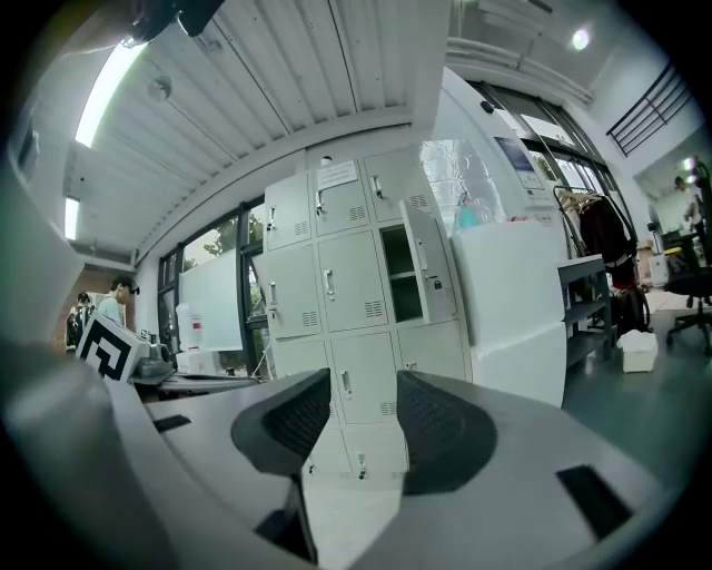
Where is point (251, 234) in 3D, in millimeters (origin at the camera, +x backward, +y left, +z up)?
(-1678, 1206, 577)

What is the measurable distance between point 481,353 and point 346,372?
23.10 inches

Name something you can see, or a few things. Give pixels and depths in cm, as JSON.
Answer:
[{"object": "open door", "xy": [421, 255], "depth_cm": 53.5}]

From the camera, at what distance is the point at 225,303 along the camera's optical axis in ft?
5.358

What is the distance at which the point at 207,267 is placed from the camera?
5.750 feet

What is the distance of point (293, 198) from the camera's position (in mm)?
856

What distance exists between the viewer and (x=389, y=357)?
691mm

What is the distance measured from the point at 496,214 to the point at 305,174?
43.77 inches

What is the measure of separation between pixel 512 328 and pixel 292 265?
1069 mm

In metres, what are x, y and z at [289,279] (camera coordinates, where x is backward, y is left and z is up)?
(-0.796, 0.339, 0.026)

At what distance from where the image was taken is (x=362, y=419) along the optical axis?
0.679 m

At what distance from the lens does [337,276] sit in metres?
0.762

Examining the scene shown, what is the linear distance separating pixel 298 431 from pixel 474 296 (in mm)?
752

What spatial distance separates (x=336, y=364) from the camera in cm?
72.1

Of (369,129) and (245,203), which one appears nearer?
(369,129)

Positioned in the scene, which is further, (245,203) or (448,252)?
(245,203)

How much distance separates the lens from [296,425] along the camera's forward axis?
0.066m
